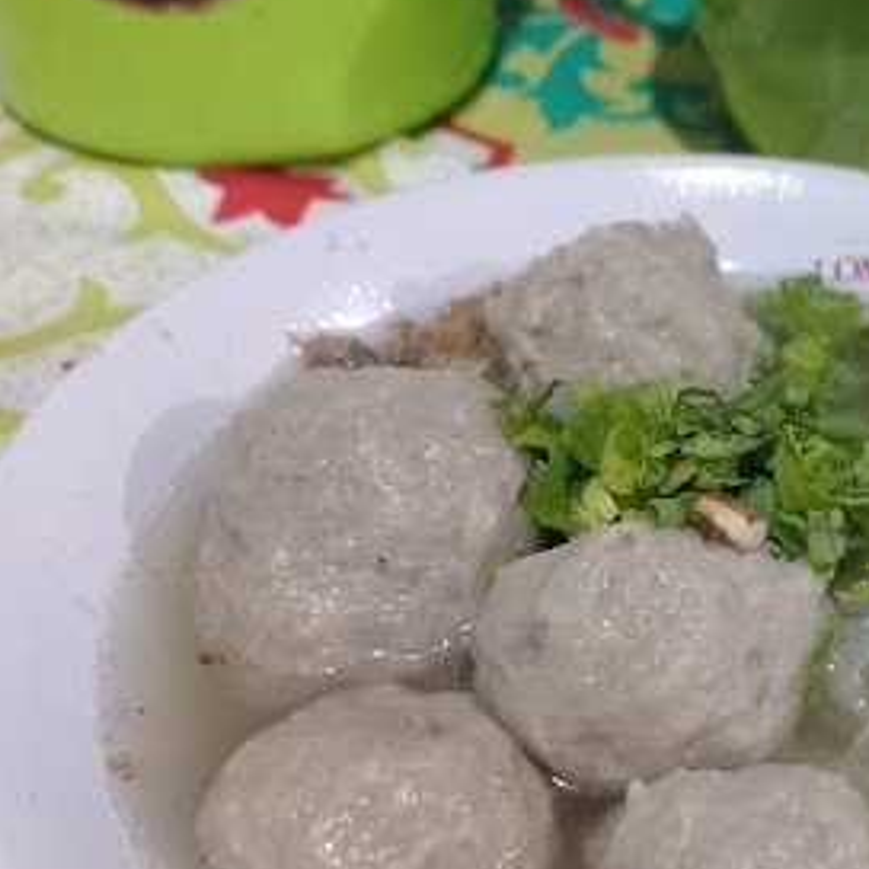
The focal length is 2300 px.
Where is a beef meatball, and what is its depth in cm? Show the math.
Pixel: (378, 829)
Opposite edges: (199, 841), (551, 813)
Size in the image = √((551 − 199)² + (841 − 813)²) = 353 px
Physical size ≈ 5.0 cm
Depth = focal length × physical size ÷ size in the image = 2300 × 5.0 ÷ 353 = 32.6 cm
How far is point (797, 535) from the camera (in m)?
0.366
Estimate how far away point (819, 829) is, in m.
0.323
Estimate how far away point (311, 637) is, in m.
0.358
